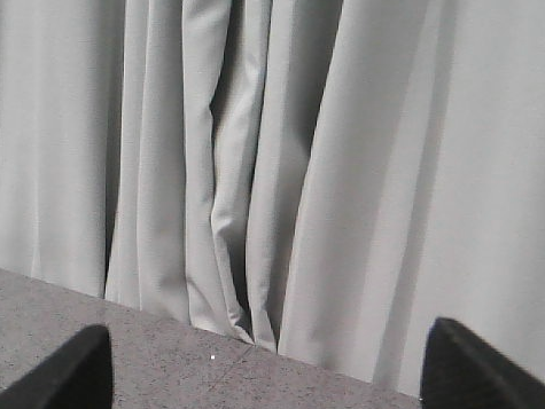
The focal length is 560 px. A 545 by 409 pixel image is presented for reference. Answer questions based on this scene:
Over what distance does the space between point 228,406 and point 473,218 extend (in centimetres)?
29.0

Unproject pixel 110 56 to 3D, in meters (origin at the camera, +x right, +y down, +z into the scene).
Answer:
(-0.188, -0.172, 0.657)

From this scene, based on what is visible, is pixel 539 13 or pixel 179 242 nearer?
pixel 539 13

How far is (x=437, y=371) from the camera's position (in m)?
0.106

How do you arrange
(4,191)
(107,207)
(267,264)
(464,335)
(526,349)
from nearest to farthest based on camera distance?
(464,335) < (526,349) < (267,264) < (107,207) < (4,191)

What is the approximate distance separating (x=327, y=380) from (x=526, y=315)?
0.201 meters

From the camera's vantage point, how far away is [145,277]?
65.4 cm

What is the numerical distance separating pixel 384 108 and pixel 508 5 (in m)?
0.138

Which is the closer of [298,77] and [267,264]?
[298,77]

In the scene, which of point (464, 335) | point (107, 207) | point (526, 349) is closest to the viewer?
point (464, 335)

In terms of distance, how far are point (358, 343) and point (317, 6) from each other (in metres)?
0.347

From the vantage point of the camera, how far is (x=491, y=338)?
1.741ft

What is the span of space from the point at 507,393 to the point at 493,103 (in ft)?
1.593

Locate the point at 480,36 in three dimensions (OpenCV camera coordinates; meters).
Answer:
(0.192, -0.156, 0.523)

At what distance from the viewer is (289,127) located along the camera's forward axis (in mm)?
554

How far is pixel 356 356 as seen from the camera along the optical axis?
1.980 feet

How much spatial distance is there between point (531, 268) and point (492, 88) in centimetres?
16.8

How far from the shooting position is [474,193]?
54.0 cm

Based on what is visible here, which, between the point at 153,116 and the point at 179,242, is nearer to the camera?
the point at 153,116

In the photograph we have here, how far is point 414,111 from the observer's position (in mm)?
554

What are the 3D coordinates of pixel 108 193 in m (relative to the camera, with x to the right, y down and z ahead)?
(-0.201, -0.014, 0.690)

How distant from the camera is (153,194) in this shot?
2.033 ft

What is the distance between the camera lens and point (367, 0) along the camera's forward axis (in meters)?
0.512
